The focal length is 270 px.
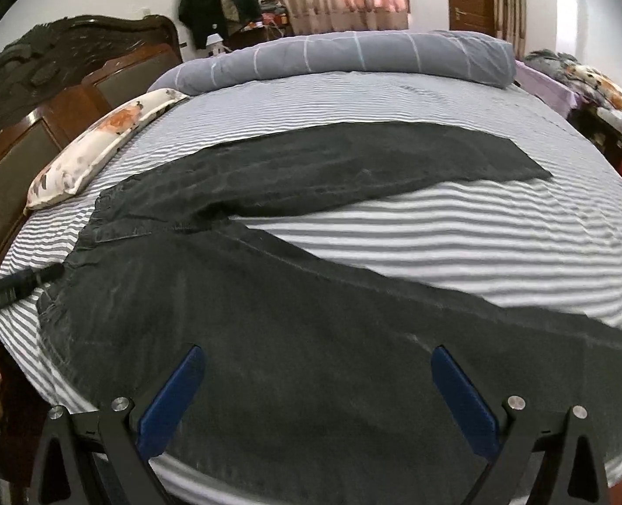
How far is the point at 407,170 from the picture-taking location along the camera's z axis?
1.058 feet

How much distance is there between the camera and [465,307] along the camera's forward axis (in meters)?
0.199

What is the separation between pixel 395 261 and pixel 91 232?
1.524ft

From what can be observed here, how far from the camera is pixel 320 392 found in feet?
0.587

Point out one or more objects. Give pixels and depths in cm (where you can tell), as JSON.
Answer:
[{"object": "flowered pillow", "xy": [100, 145]}, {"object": "dark pants", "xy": [275, 319], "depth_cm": 22.1}, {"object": "striped bed sheet", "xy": [450, 242], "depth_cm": 24.8}]

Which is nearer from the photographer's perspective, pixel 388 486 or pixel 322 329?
pixel 388 486

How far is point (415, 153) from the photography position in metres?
0.349

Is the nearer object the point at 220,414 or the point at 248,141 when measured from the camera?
the point at 220,414

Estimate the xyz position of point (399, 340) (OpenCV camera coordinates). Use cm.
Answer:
(6.9, 6.8, 19.3)

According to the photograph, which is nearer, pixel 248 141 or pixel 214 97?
pixel 248 141

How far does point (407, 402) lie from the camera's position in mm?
163

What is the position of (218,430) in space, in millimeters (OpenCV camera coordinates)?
(-75, 139, 168)

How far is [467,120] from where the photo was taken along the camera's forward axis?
1.500ft

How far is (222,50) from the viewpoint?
1.642 metres

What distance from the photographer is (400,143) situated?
37.2 cm

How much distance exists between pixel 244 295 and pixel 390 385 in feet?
0.484

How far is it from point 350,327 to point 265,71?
987mm

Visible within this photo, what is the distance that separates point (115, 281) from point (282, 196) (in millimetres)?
235
